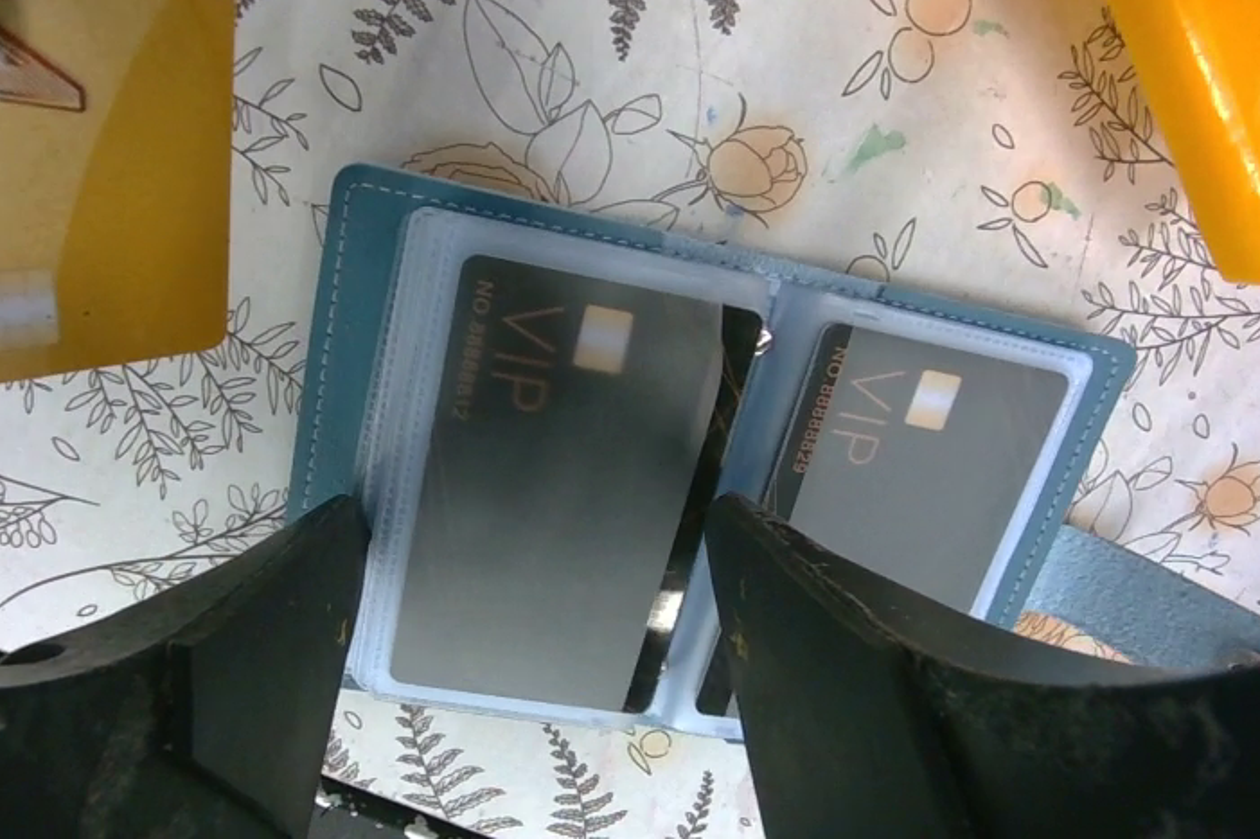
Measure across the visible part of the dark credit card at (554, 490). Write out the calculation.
Real span ≈ 5.2 cm
Edge pixels: (426, 465), (699, 520)
Span in the image = √((699 − 426)² + (520 − 465)²) = 278 px
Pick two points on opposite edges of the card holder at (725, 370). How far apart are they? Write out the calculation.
Real span ≈ 15.6 cm
Edge pixels: (300, 413), (1033, 579)
Span in the image = √((1033 − 300)² + (579 − 413)²) = 752 px
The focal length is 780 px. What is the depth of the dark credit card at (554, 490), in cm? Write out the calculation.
Depth = focal length × real span / span in the image = 780 × 5.2 / 278 = 14.6 cm
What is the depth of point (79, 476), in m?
0.147
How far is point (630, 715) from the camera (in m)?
0.160
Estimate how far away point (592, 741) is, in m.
0.175
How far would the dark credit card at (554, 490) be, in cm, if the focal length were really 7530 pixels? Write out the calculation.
Depth = focal length × real span / span in the image = 7530 × 5.2 / 278 = 140.8 cm
